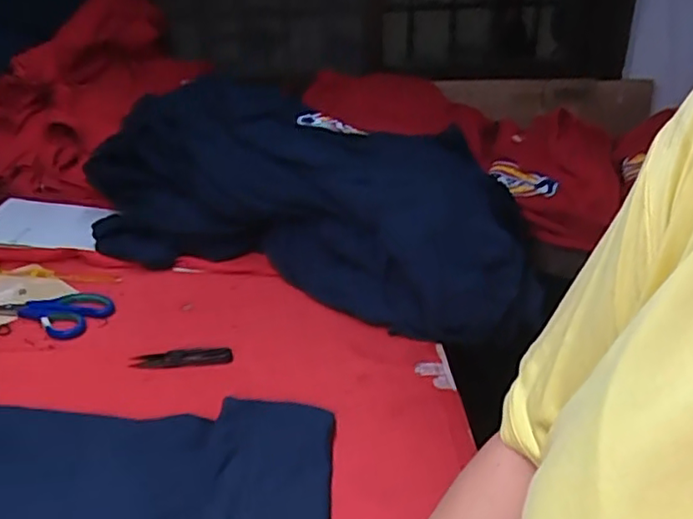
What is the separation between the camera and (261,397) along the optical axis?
0.561m

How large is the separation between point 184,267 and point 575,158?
716 millimetres

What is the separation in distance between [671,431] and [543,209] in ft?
2.833

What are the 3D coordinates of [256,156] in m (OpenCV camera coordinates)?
(-0.115, -0.132, 0.783)

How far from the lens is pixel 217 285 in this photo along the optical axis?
2.454 feet

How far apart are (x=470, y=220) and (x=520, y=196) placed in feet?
1.193

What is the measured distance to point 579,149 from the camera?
1100 millimetres

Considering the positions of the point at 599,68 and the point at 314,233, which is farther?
the point at 599,68

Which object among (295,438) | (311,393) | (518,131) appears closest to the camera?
(295,438)

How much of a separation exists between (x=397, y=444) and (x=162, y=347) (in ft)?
0.848

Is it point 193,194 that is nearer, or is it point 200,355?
point 200,355

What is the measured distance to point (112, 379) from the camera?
584 mm

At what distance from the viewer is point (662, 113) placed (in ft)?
4.055

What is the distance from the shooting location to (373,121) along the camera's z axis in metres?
1.108

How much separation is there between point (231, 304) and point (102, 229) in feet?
0.757

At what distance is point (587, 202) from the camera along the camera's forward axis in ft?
3.334

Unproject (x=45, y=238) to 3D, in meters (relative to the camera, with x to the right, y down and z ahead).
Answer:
(-0.397, -0.028, 0.807)

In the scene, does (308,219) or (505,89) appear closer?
(308,219)

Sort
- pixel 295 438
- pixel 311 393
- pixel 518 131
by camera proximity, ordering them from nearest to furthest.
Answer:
pixel 295 438, pixel 311 393, pixel 518 131

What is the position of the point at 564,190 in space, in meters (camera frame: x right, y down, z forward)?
(0.372, -0.118, 1.048)

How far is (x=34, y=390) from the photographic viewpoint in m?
0.561

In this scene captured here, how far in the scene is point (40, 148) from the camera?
2.993 feet

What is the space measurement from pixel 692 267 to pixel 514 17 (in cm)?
135.0
